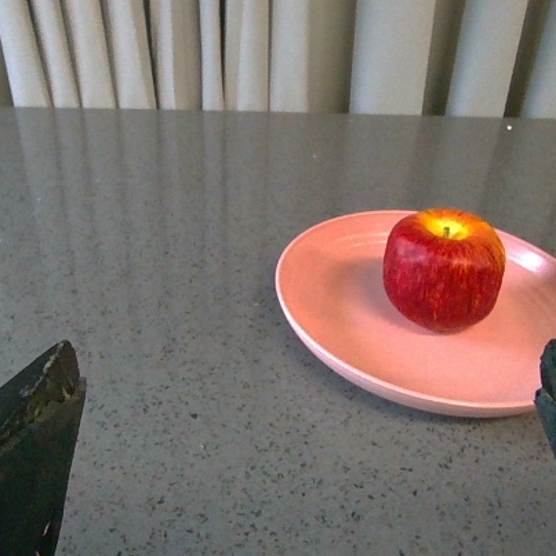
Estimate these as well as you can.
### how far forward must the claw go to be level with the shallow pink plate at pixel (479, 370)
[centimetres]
The shallow pink plate at pixel (479, 370) is 15.5 centimetres ahead.

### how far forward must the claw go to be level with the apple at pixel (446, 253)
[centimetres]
The apple at pixel (446, 253) is 18.0 centimetres ahead.

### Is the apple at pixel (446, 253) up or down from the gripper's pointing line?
In the gripper's own frame, pointing straight at the apple at pixel (446, 253) requires the gripper to move down.

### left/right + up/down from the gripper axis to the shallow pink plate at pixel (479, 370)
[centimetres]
To line the gripper up with the shallow pink plate at pixel (479, 370) in its own frame, it should move 12.2 centimetres to the right and 15.6 centimetres down.

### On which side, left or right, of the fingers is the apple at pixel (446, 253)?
Right!

